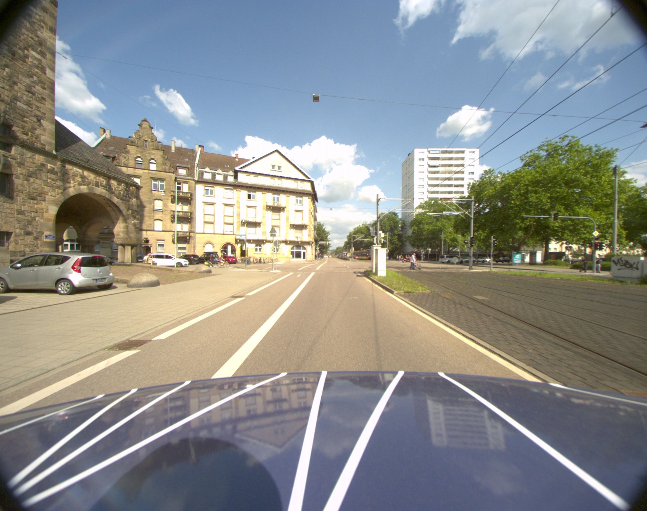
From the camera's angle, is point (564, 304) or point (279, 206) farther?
point (279, 206)

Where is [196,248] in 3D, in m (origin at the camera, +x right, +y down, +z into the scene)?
(-24.11, -1.77, 42.65)

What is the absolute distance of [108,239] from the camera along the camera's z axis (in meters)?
37.4

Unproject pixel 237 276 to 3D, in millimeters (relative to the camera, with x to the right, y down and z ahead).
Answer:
(-6808, 1434, 17766)

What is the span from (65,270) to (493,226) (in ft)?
192

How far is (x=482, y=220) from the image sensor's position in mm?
41614

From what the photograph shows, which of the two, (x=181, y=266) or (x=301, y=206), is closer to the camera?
(x=181, y=266)

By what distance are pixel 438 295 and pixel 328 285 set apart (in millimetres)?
5704

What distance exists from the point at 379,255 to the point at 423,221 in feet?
221

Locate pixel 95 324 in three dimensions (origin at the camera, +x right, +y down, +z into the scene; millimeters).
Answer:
(-5790, 1670, 5730)

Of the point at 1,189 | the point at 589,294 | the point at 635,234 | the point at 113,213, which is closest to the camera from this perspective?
the point at 589,294

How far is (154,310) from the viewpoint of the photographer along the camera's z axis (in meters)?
7.17

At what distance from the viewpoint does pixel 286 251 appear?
1948 inches

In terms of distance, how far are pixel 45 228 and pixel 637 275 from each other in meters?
30.6

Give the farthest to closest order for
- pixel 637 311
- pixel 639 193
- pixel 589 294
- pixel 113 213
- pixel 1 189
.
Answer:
pixel 639 193, pixel 113 213, pixel 1 189, pixel 589 294, pixel 637 311

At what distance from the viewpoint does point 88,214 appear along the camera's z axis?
54.5 ft

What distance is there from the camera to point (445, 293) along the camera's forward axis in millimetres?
9454

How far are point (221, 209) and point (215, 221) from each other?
2.72 meters

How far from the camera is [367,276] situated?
16085 mm

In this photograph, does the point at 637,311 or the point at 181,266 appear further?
the point at 181,266

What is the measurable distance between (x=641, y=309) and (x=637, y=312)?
611 millimetres

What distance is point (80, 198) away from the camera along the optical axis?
50.8 ft

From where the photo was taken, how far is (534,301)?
787 centimetres
